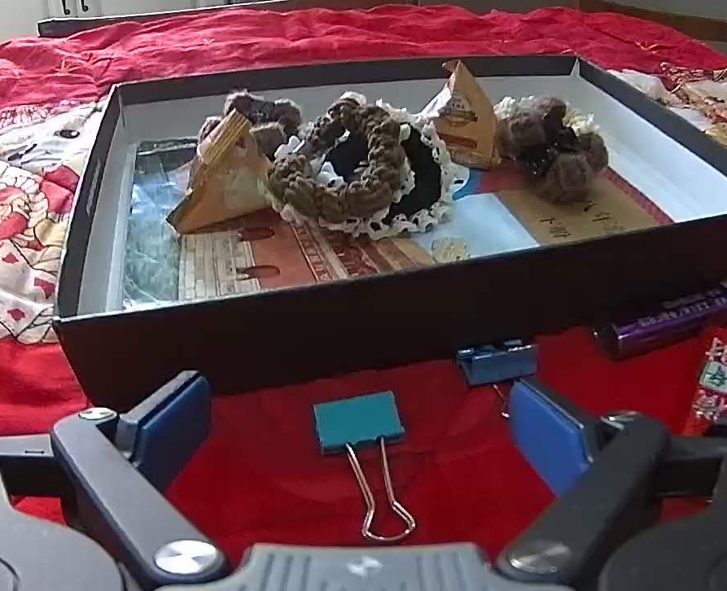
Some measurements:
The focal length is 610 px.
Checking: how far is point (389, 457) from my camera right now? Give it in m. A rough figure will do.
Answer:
Its depth is about 0.18 m.
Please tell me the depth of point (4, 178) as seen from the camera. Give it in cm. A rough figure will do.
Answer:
Looks like 31 cm.
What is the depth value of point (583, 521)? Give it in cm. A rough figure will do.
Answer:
The depth is 7 cm.
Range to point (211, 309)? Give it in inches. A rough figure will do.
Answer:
Roughly 7 in from the viewpoint.
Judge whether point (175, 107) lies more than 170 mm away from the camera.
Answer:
Yes
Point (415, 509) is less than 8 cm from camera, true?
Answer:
No
